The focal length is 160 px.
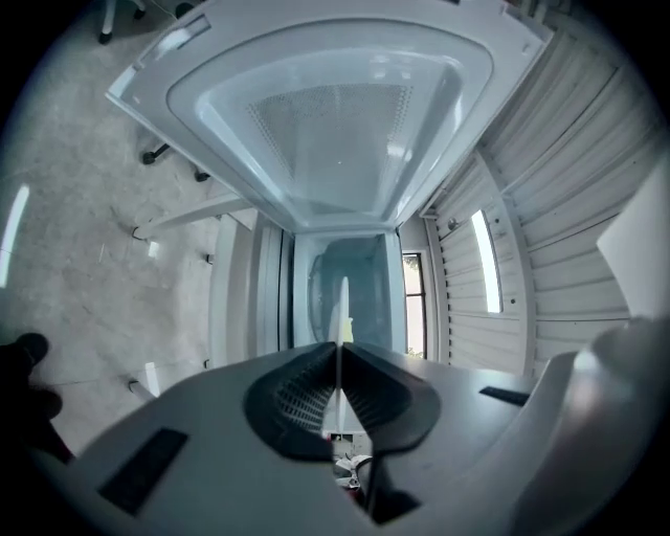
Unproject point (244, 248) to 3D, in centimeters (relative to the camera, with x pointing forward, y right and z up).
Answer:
(45.2, -28.7, 5.5)

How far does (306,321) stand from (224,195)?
0.371 m

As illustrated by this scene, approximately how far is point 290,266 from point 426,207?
314.5 cm

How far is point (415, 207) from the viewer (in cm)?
21.5

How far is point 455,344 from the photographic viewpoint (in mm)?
2242

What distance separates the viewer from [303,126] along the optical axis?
0.298ft

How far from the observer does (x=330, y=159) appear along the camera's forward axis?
13.2 cm

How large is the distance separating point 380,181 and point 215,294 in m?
0.431

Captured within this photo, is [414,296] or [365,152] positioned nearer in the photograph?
[365,152]

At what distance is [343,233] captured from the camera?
33.5 centimetres

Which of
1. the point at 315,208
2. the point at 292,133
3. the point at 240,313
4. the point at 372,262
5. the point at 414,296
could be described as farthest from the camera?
the point at 414,296

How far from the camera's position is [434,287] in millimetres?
2785

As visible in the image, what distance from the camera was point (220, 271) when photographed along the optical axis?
358 mm

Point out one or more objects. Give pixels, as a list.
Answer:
- plate [342,305]

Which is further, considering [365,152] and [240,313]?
[240,313]

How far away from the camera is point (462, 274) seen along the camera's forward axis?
7.270ft

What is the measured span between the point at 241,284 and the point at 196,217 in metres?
0.236

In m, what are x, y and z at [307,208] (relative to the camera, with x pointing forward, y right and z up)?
(0.233, -0.045, 0.088)
